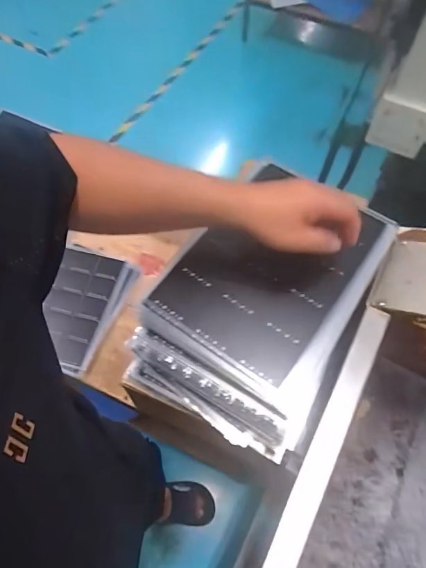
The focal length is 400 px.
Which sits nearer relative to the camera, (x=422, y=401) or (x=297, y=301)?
(x=297, y=301)

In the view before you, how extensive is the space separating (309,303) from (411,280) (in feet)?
0.46

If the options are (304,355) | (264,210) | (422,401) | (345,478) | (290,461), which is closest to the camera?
(264,210)

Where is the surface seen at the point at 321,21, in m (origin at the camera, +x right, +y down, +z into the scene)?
(0.533, -1.289, 1.976)

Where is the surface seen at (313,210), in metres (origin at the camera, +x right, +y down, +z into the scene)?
(0.098, -0.072, 0.394)

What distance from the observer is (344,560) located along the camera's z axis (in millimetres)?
619

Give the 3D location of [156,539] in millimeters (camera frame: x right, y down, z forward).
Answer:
(-162, 731, 1153)

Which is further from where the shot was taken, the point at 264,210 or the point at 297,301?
the point at 297,301

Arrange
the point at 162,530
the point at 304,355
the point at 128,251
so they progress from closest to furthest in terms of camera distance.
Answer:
the point at 304,355
the point at 128,251
the point at 162,530

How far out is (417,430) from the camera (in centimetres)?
71.5

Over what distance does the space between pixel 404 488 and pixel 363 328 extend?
0.38m

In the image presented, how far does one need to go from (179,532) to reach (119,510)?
0.87m

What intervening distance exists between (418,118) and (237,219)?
2.519ft

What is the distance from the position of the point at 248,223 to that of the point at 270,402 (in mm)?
187

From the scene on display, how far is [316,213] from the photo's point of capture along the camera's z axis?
39.6cm

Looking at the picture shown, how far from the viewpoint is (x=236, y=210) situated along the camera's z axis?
39.5 centimetres

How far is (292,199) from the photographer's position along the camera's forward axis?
0.38 m

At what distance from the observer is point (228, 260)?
0.48 m

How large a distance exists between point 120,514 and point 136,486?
30 mm

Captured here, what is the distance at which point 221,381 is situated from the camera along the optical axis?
436 mm

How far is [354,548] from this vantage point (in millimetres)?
626

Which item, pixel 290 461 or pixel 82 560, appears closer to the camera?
pixel 82 560

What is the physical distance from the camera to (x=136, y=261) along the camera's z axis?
3.029 ft
